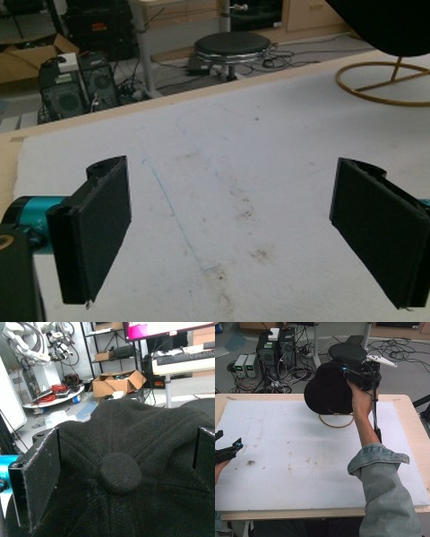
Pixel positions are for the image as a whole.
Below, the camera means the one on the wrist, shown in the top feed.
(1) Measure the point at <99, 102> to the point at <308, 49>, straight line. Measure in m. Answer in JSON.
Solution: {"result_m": 1.92}
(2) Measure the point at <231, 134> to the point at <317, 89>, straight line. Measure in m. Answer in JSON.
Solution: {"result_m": 0.18}
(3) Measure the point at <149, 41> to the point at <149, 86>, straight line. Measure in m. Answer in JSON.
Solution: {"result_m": 0.26}
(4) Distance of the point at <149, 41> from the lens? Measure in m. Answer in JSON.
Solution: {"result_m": 1.63}
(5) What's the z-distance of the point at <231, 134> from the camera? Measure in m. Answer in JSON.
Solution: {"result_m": 0.34}
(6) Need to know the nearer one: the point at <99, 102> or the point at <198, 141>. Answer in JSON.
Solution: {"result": "point at <198, 141>"}
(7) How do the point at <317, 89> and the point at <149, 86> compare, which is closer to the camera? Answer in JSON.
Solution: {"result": "point at <317, 89>"}
